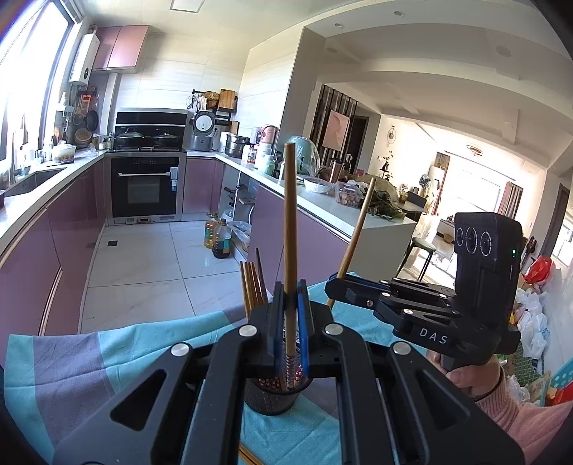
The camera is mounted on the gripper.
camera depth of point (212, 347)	7.0 centimeters
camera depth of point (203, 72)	204.9 centimeters
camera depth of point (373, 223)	91.9 centimeters
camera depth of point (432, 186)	489.9 centimeters
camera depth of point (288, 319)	10.9 centimeters
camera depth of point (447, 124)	297.5 centimeters
